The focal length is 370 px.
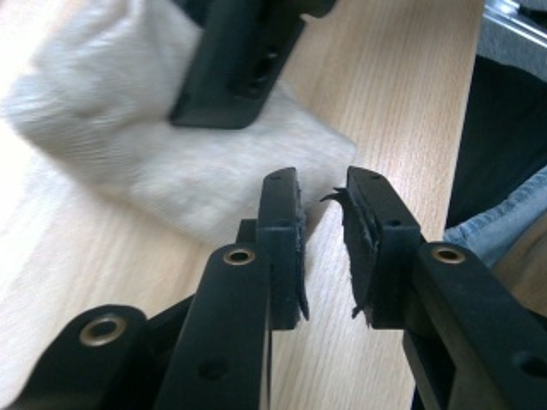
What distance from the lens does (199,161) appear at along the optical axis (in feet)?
0.355

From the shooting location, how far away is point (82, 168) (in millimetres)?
97

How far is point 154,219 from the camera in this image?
0.124 m

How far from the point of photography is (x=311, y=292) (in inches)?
4.97

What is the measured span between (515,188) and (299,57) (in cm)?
18.1

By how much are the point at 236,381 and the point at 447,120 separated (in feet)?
0.468

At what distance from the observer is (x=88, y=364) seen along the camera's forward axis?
0.049 m

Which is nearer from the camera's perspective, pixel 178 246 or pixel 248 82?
pixel 248 82

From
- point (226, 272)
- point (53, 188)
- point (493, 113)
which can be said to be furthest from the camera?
point (493, 113)

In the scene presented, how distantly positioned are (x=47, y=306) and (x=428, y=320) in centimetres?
10.7

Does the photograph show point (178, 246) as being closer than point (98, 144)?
No

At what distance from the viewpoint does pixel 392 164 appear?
0.142 meters

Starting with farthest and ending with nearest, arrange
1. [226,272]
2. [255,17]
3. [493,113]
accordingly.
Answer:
[493,113], [255,17], [226,272]

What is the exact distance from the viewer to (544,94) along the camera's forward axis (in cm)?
24.6

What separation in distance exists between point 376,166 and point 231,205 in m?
0.064

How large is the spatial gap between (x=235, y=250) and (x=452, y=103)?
0.129 m

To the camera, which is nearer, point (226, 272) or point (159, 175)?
point (226, 272)

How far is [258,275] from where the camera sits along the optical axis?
6.1cm

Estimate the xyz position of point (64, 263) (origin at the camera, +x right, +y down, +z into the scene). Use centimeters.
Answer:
(-6.4, 1.8, 11.7)

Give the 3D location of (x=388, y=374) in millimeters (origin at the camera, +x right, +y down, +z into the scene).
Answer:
(39, 58, 124)

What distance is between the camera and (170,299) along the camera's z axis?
11.9cm

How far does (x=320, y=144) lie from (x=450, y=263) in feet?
0.182

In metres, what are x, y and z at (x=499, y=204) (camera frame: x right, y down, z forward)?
(0.150, -0.001, 0.235)
